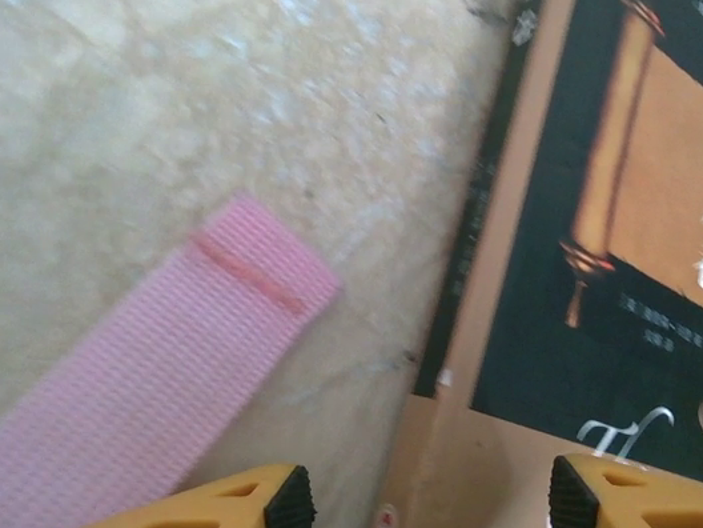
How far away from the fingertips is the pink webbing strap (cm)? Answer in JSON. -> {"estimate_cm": 5.1}
